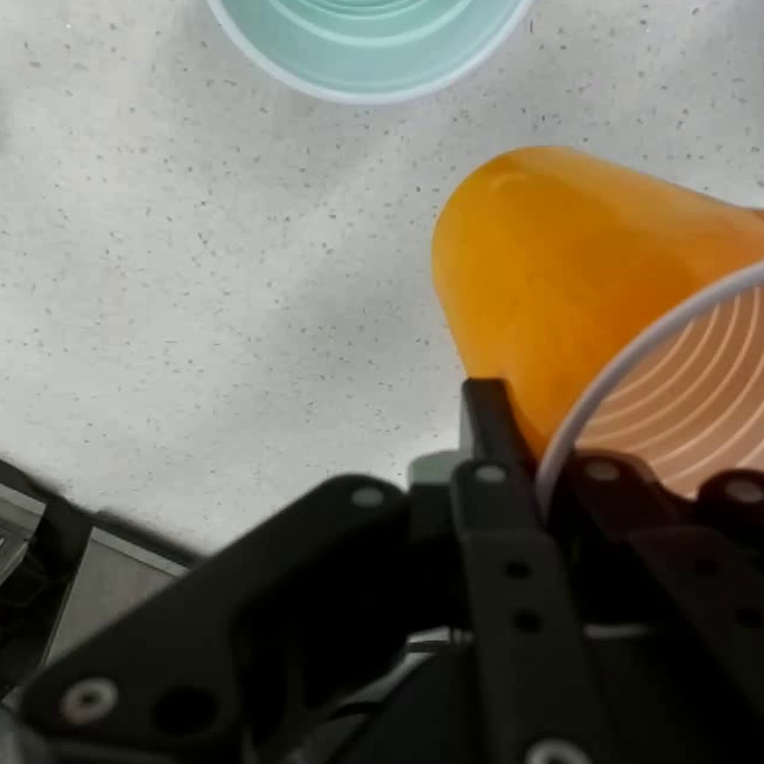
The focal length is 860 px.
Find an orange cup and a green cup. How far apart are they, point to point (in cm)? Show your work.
Orange cup: pixel (664, 379), depth: about 21.8 cm
Green cup: pixel (364, 12), depth: about 27.4 cm
Gap across the image: about 13.6 cm
Depth gap = 27.4 - 21.8 = 5.6 cm
Distance = sqrt(gap across the image^2 + depth gap^2) = sqrt(13.6^2 + 5.6^2) = 14.7 cm
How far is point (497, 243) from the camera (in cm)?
19.1
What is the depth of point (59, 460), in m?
0.503
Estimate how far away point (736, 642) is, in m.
0.084
